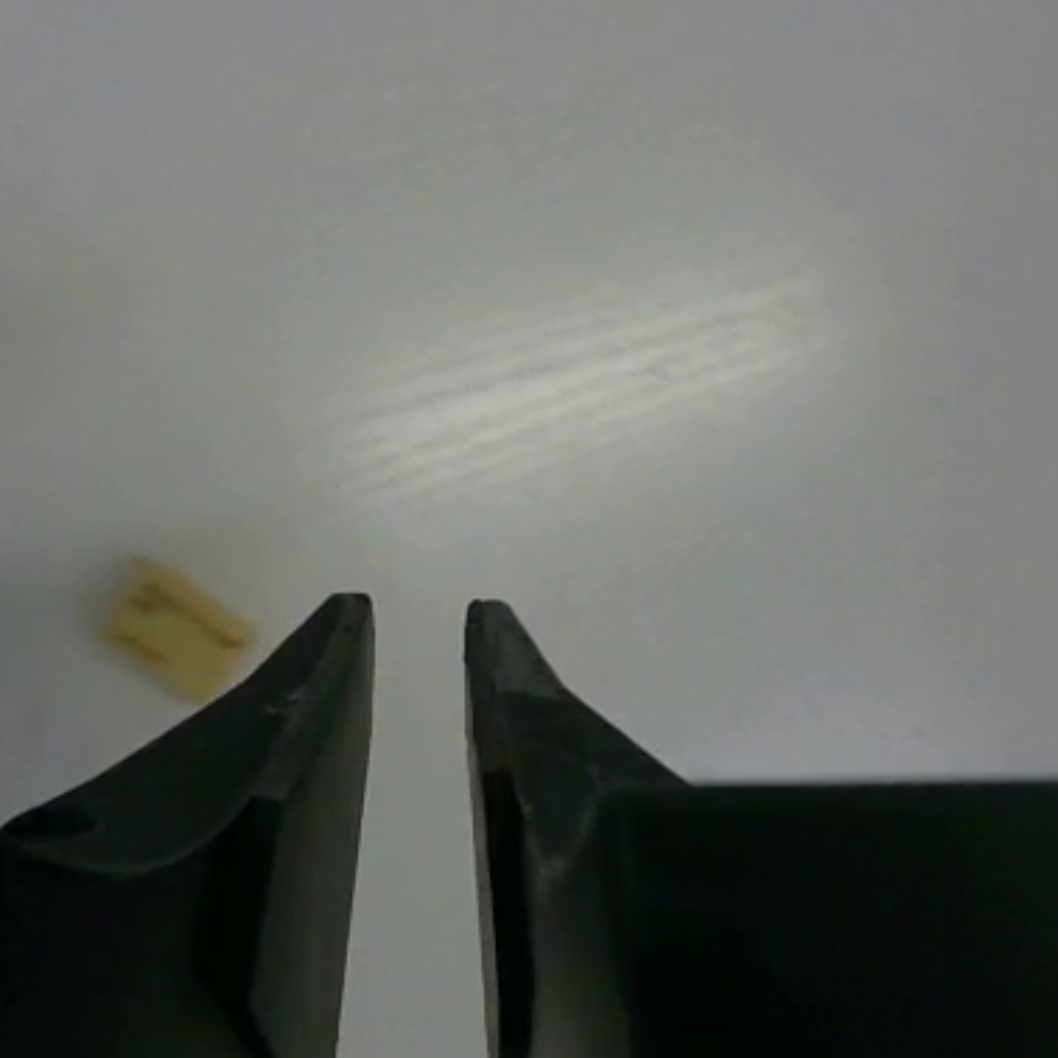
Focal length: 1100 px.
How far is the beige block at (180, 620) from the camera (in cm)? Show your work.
True span ≈ 2.2 cm
Edge pixels: (145, 669), (201, 591)
Apparent span = sqrt((201 - 145)^2 + (669 - 591)^2) = 96 px
Distance from the camera = focal length * true span / apparent span = 1100 * 2.2 / 96 = 25.2 cm
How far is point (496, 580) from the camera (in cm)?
28.4
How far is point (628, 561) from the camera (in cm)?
29.1
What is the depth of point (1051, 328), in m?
0.312
